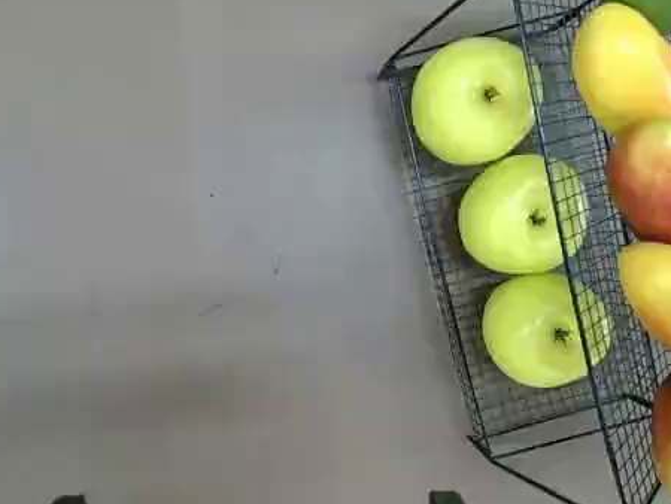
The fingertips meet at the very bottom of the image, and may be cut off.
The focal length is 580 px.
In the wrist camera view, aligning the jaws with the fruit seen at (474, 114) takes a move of 16.0 centimetres to the right and 16.9 centimetres up.
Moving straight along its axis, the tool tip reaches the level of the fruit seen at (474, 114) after 35.9 centimetres.
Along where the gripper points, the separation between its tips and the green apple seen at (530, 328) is 36.9 centimetres.
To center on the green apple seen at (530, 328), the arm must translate right.
